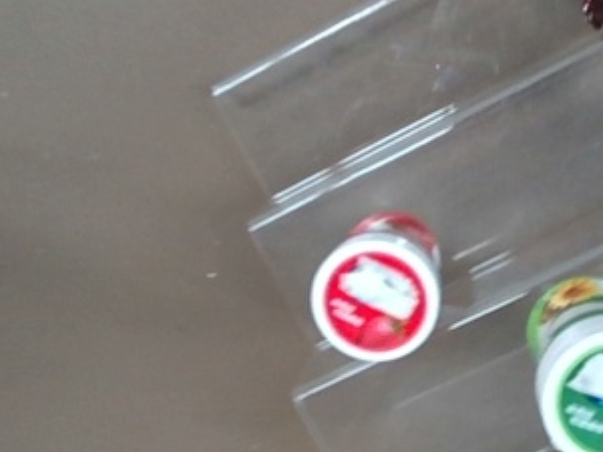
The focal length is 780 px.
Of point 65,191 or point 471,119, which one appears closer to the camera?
point 471,119

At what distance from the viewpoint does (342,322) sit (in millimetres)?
333

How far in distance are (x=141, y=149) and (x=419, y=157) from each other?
0.18 m

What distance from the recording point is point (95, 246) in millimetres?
541

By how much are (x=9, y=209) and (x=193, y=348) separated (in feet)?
0.50

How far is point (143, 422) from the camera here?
0.56 m

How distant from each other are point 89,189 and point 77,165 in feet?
0.06

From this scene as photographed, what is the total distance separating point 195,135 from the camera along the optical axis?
0.51m

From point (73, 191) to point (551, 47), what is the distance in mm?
322

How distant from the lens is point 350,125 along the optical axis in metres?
0.49

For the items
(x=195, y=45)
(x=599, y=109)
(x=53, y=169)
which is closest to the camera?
(x=599, y=109)

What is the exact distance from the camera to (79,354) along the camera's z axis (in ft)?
1.83

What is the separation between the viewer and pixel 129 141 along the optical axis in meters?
0.52

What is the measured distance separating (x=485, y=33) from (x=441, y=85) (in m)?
0.04

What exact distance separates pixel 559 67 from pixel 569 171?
64 mm

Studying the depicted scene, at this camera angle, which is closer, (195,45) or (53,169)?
(195,45)

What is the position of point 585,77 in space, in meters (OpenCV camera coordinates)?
(0.172, -0.091, 0.454)

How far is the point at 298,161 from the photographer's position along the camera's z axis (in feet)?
1.65

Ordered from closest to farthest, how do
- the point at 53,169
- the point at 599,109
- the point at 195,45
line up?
the point at 599,109 < the point at 195,45 < the point at 53,169

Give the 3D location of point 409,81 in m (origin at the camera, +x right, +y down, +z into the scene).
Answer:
(0.067, -0.090, 0.480)

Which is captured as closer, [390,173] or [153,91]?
[390,173]

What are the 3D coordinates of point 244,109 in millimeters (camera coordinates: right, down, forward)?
(-35, -73, 505)

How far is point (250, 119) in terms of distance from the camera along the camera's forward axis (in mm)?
505
